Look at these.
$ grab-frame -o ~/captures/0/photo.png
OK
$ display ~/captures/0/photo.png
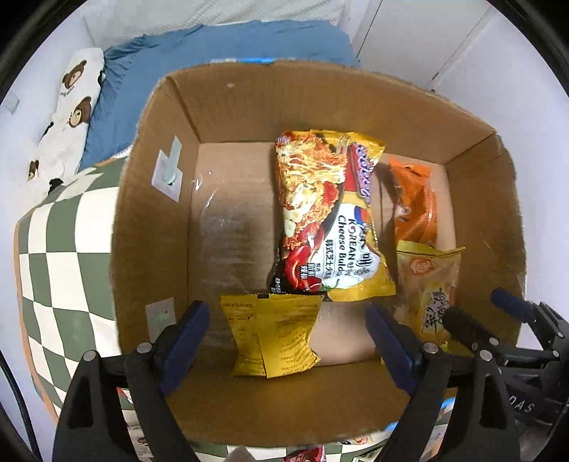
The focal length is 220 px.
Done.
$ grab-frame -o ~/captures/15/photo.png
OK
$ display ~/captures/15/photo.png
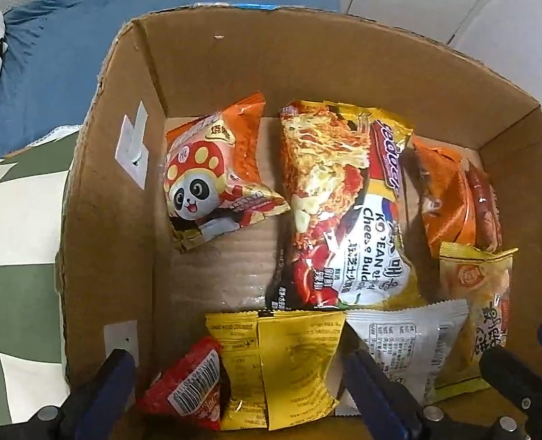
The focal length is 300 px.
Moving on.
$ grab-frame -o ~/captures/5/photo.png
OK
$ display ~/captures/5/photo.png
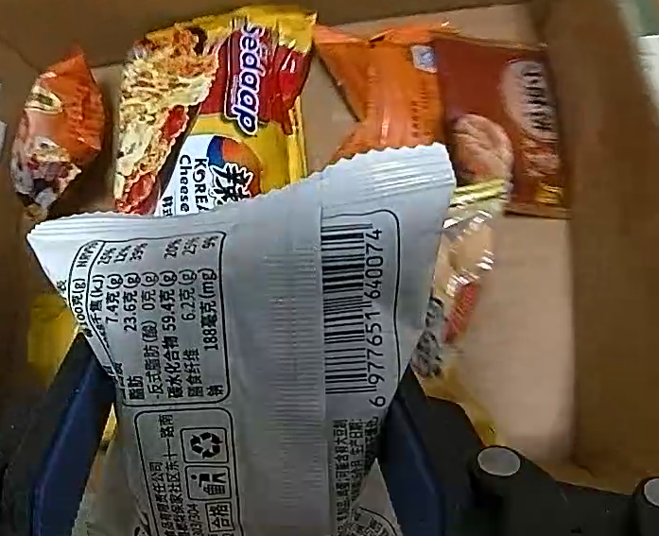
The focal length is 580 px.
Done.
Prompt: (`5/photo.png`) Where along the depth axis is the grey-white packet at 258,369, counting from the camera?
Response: It's 99 millimetres away.

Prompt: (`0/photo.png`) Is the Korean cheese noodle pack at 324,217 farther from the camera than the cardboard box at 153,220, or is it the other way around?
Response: The Korean cheese noodle pack, it's more distant.

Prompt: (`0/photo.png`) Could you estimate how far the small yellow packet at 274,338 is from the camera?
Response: 158 millimetres from the camera.

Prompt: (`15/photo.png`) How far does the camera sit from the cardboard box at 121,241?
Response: I'd estimate 137 millimetres.

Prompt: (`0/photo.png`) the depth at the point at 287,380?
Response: I'd estimate 161 millimetres.

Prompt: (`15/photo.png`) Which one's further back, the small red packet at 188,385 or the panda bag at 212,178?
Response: Probably the panda bag.

